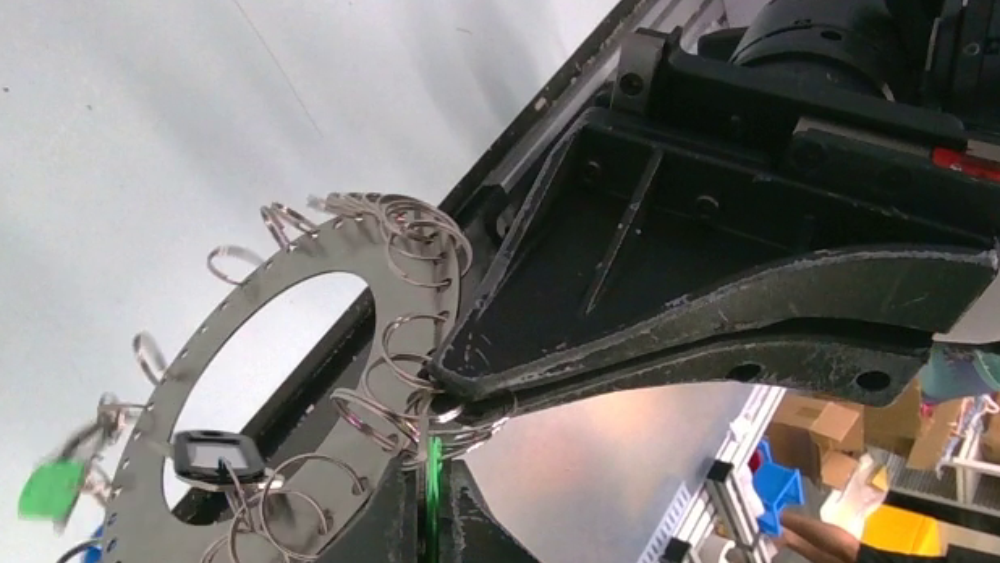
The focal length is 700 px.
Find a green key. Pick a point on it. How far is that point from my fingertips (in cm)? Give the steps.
Where the fingertips would meet: at (430, 469), depth ≈ 14.9 cm
Green key: at (49, 492), depth ≈ 36.7 cm
Ahead = object depth - fingertip depth = 36.7 - 14.9 = 21.8 cm
Right of the fingertips ≈ -20.5 cm
Down from the fingertips ≈ 4.1 cm
Total distance = sqrt(ahead^2 + right^2 + down^2) = sqrt(21.8^2 + (-20.5)^2 + 4.1^2) = 30.2 cm
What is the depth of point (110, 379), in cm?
37.8
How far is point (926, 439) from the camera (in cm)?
353.8
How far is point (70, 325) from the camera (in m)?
0.36
